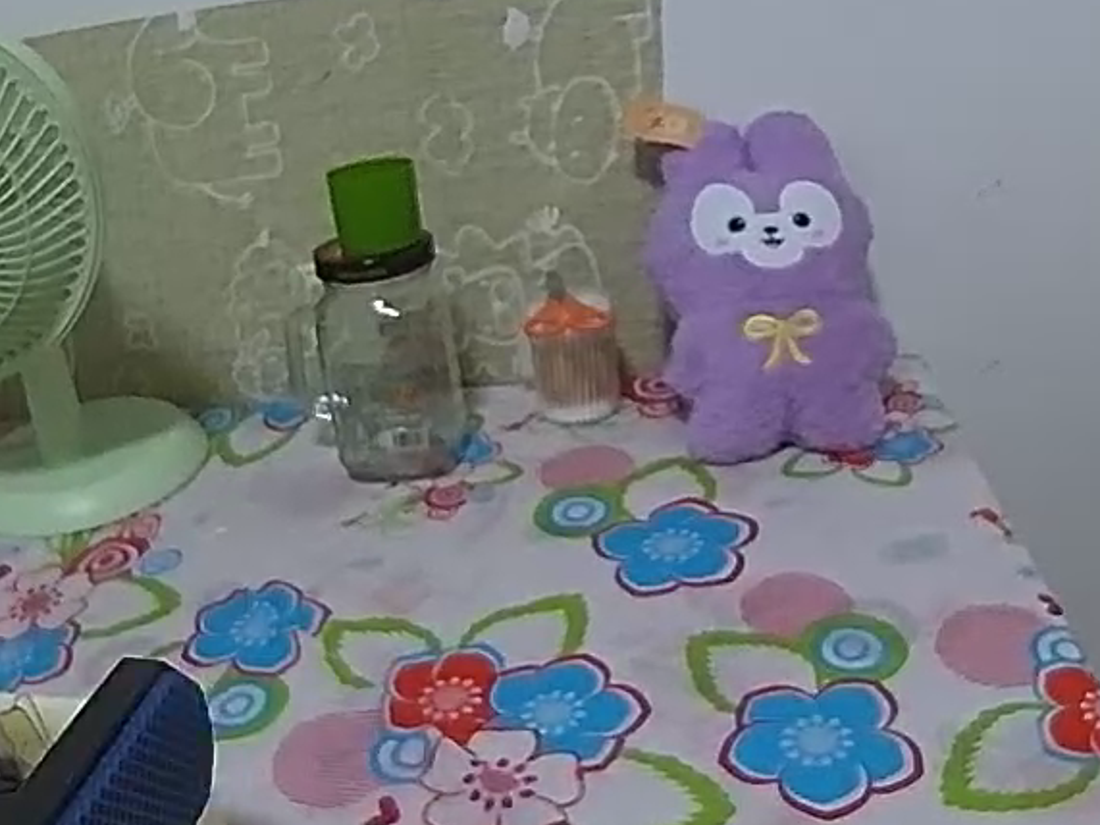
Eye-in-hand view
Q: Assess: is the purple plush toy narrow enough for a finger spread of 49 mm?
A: no
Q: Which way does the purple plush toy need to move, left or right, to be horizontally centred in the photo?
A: left
